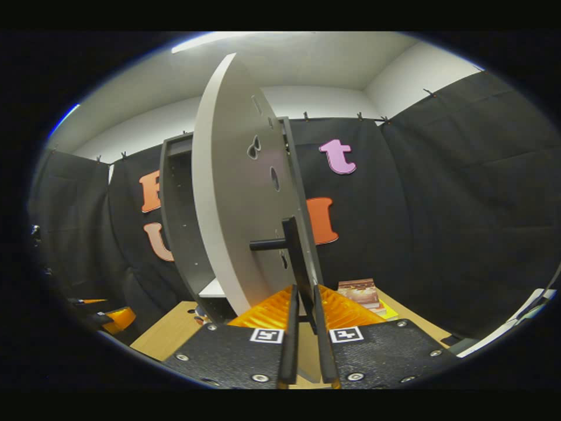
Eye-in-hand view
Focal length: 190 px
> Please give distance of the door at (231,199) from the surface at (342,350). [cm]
Roughly 10.1 cm.
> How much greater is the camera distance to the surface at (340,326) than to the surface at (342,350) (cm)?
My estimate is 2.4 cm.
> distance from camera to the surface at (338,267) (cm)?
That's 102.5 cm.
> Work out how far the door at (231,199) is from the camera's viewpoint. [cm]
It's 10.7 cm away.
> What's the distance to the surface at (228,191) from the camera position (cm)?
It's roughly 10.5 cm from the lens.
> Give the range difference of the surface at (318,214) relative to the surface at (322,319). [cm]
The surface at (318,214) sits 96.9 cm further back.
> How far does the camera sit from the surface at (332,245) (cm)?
It's roughly 103.2 cm from the lens.
